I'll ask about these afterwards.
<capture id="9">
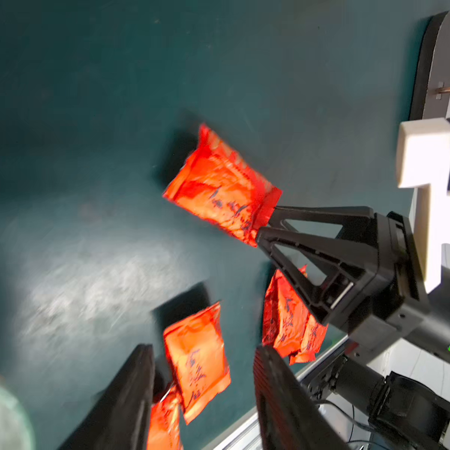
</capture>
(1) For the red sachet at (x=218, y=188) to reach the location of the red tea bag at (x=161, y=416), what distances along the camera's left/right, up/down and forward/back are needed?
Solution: Left 4.3 cm; down 16.2 cm; forward 1.7 cm.
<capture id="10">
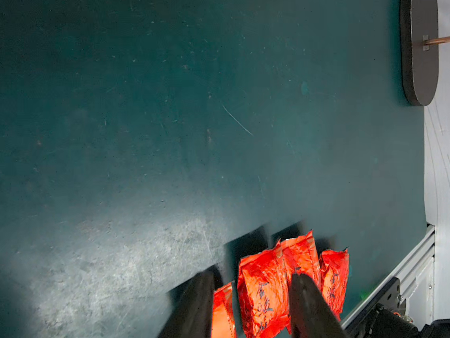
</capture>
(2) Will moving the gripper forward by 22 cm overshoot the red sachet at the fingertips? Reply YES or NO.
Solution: YES.
